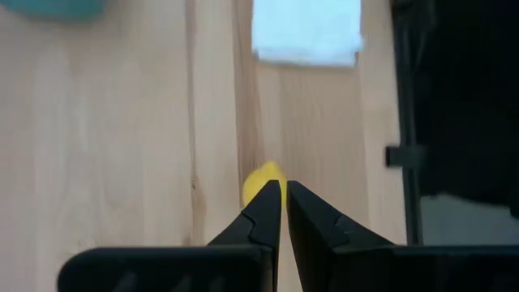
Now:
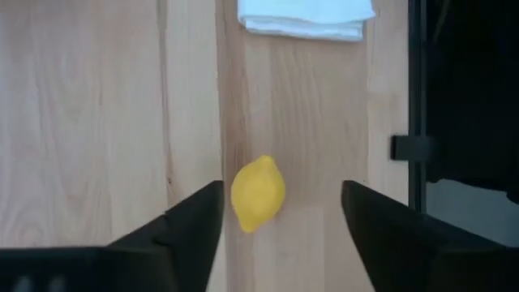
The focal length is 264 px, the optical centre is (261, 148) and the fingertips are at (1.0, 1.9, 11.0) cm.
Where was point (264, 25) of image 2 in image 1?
[274, 55]
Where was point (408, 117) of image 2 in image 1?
[399, 129]
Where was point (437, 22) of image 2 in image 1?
[417, 50]
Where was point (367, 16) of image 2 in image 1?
[358, 49]
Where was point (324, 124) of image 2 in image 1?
[326, 137]
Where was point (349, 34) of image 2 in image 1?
[344, 62]
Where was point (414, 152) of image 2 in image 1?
[406, 159]
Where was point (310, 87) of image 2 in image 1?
[313, 106]
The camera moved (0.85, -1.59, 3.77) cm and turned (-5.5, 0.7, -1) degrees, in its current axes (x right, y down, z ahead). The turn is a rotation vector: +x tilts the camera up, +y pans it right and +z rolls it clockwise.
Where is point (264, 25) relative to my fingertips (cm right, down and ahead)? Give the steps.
In image 1: (274, 55)
Lens distortion: small
Without the rotation = (274, 55) rotated by (5.5, -0.7, 1) degrees = (273, 26)
Shift in x = 273 - 264 = 9 px, too small to triangulate
Depth ~ 22.0 cm
Right of the camera = (x - centre x) * depth / focal length = (264 - 261) * 22.0 / 264 = 0.2 cm
Down from the camera = (y - centre y) * depth / focal length = (25 - 148) * 22.0 / 264 = -10.2 cm
From the fingertips = (right, down, depth) - fingertips = (0.2, -10.2, 22.0) - (1.0, 1.9, 11.0) = (-0.8, -12.1, 11.0) cm
Between the fingers? no
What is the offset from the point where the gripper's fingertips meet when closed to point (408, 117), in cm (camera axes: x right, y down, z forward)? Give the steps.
In image 1: (399, 129)
Lens distortion: small
Without the rotation = (399, 129) rotated by (5.5, -0.7, 1) degrees = (397, 106)
Shift in x = 397 - 408 = -11 px
Pixels from centre = 397 - 261 = 136 px
Depth = (focal length * move right - pixels from centre * move ahead) / shift = (264 * 0.85 - 136 * 3.77) / (-11) = (224.4 - 512.72) / (-11) = -288.32 / (-11) = 26.2 cm
Right of the camera ~ 14.7 cm
Down from the camera ~ -3.1 cm
From the fingertips = (right, down, depth) - fingertips = (14.7, -3.1, 26.2) - (1.0, 1.9, 11.0) = (13.7, -5.0, 15.2) cm
Between the fingers? no
